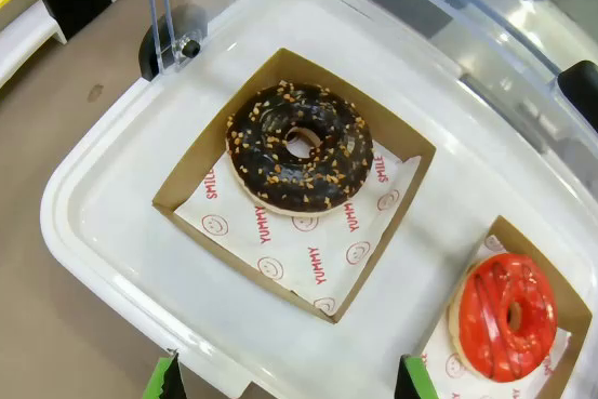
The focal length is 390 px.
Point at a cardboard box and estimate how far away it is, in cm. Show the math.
Position in the image: (289, 66)
Opposite edges: (210, 122), (389, 241)
Apparent size = √((389 − 210)² + (241 − 122)²) = 215 px
Real size ≈ 13.3 cm
Distance from the camera = focal length × real size / apparent size = 390 × 13.3 / 215 = 24.1 cm
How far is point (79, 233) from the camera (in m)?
0.225
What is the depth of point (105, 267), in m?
0.217
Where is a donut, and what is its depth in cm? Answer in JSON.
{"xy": [294, 185], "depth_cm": 22.2}
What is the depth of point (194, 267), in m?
0.243
